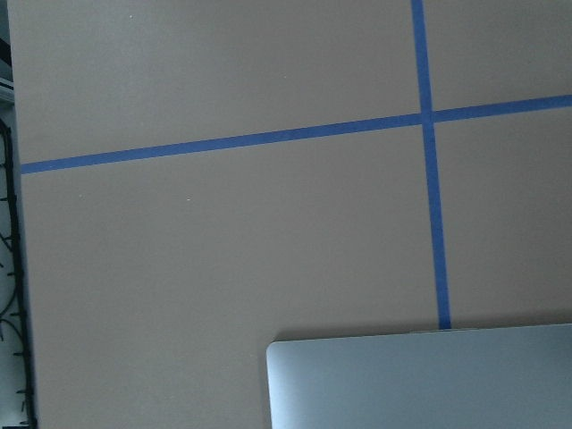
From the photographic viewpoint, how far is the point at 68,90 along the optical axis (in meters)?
0.41

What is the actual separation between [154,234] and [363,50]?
0.827 feet

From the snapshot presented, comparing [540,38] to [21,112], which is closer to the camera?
[540,38]

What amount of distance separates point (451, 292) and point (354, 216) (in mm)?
103

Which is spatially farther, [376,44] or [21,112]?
[21,112]

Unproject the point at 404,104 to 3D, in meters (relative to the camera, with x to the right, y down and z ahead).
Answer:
(0.101, -0.097, 0.357)

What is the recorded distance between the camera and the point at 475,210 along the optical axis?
1.142 feet

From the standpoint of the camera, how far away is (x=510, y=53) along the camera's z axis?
0.34 meters

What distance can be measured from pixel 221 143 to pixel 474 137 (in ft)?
0.72

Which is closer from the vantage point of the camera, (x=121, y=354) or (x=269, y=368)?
(x=269, y=368)

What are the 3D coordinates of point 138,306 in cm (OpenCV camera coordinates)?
(-13.9, 8.4, 39.3)

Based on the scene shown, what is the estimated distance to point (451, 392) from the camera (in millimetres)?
343

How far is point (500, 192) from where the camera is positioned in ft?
1.13

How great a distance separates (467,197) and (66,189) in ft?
1.22

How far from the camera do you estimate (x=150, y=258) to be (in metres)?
0.39

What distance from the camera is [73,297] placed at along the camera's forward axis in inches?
15.85

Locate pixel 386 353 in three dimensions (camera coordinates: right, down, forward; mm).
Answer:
(85, 115, 351)

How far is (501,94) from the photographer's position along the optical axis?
1.133 feet

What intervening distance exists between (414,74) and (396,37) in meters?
0.04

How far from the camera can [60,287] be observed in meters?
0.41

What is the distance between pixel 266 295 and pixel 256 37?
0.23 metres
